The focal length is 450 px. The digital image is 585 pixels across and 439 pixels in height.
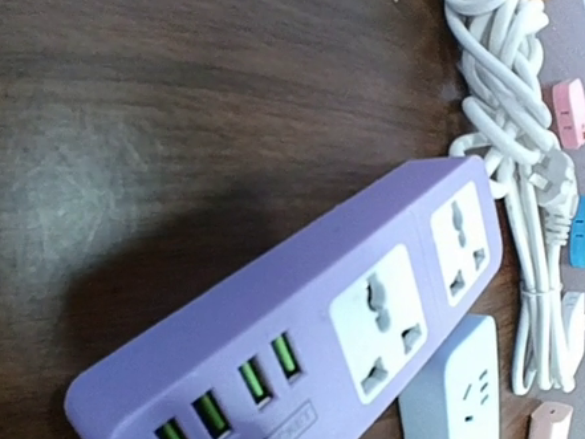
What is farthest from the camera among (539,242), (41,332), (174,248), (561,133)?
(561,133)

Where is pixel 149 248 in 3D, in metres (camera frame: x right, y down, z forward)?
(-0.036, 0.007, 0.107)

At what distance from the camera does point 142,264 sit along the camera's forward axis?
106 mm

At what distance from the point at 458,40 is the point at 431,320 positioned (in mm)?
139

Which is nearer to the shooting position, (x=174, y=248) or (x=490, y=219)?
(x=174, y=248)

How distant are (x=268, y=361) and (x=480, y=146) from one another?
0.526ft

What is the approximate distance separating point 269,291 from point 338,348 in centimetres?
2.3

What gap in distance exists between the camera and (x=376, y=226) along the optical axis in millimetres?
119

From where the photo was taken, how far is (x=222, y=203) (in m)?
0.121

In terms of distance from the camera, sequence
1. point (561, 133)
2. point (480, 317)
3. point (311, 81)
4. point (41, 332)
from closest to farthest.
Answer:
point (41, 332)
point (311, 81)
point (480, 317)
point (561, 133)

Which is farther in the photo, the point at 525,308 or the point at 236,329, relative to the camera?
the point at 525,308

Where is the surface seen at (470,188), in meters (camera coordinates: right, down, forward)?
(0.063, -0.011, 0.151)

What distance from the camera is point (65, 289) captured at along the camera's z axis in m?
0.093

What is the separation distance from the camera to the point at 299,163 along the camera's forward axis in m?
0.140

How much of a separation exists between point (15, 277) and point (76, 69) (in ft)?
0.167

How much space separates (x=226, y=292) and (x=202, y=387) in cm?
3.0

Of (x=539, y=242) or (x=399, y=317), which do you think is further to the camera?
(x=539, y=242)

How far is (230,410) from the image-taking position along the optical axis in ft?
0.279

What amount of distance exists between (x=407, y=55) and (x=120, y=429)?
0.580 ft

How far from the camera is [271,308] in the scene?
95 mm

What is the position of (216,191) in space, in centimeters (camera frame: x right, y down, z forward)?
(-2.1, -0.8, 12.0)

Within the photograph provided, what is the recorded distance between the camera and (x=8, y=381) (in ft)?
0.269

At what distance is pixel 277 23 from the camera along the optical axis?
13.6 cm
